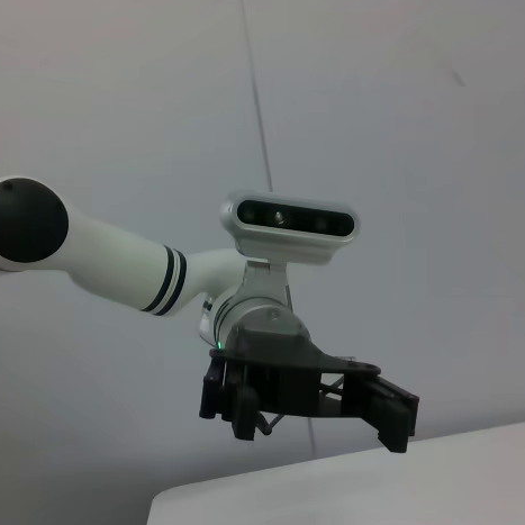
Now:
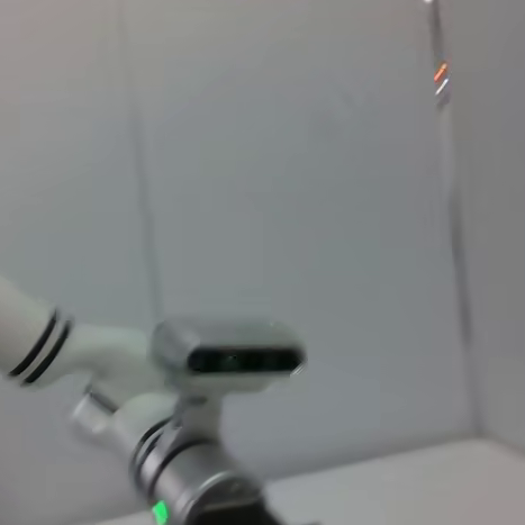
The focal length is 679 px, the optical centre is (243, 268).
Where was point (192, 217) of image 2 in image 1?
[309, 185]
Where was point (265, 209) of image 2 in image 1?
[386, 174]
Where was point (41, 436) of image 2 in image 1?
[164, 404]
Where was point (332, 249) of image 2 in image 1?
[460, 214]
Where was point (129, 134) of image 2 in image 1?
[244, 101]
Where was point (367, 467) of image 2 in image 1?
[498, 446]
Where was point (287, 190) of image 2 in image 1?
[410, 153]
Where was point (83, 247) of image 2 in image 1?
[200, 219]
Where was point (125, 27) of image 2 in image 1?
out of view
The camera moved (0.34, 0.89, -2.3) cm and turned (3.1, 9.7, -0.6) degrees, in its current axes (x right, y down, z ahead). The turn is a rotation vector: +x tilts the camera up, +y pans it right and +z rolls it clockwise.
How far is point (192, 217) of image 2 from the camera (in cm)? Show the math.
Same point in image 1: (309, 185)
Lens distortion: small
Corrected for the turn = (309, 185) rotated by (-3.1, -9.7, 0.6) degrees = (194, 222)
Disparity in y = 222 - 217 = 5 px, too small to triangulate
Depth by eye: about 90.3 cm
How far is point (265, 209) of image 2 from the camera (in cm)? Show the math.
Same point in image 1: (386, 174)
Lens distortion: small
Corrected for the turn = (386, 174) rotated by (-3.1, -9.7, 0.6) degrees = (269, 214)
Disparity in y = 214 - 209 = 5 px, too small to triangulate
Depth by eye: about 92.5 cm
